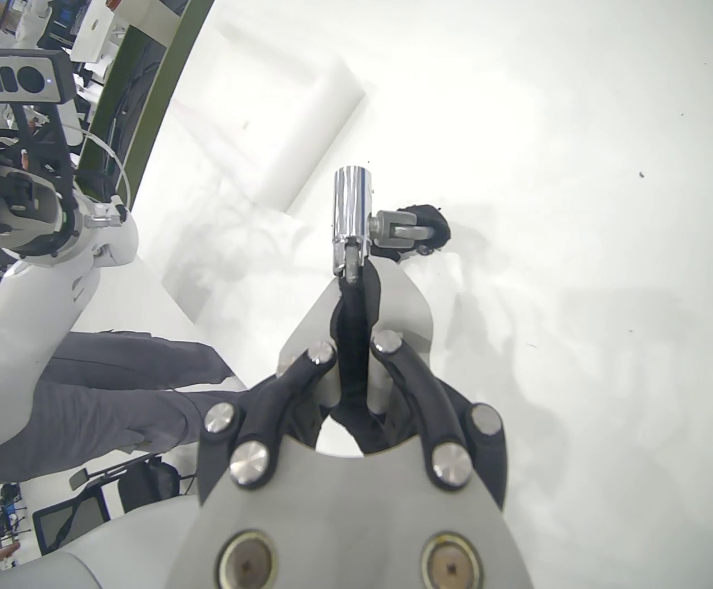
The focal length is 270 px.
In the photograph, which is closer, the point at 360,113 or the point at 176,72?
the point at 360,113

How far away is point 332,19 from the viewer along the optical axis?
0.295 m

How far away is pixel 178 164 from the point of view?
1.398ft

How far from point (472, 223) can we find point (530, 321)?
3.50 inches

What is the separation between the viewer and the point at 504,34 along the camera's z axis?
0.213m

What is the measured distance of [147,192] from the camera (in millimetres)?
471

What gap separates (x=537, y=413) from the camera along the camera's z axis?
0.637ft

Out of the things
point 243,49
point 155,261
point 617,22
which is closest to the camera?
point 617,22

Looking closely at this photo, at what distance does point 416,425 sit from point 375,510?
22 millimetres

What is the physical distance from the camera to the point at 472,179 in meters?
0.222

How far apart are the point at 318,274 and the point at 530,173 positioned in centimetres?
21.0

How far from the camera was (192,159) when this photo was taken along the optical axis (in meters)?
0.409

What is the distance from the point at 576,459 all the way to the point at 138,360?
46.10 inches

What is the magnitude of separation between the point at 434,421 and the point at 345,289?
6.4cm

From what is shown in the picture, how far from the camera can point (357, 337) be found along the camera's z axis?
11.3 centimetres

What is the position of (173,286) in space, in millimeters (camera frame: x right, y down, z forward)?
(-291, 3, 413)

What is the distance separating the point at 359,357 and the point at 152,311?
7.509 feet

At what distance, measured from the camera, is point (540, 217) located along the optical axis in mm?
199

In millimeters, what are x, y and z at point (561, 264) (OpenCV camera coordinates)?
(150, -14, 191)

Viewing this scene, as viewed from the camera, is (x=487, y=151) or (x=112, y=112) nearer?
(x=487, y=151)

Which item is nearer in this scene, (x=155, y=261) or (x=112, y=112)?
(x=155, y=261)

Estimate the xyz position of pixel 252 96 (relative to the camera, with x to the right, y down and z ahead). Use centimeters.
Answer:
(-13.5, -24.2, 33.1)

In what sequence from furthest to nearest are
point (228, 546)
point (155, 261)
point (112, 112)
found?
point (112, 112) → point (155, 261) → point (228, 546)
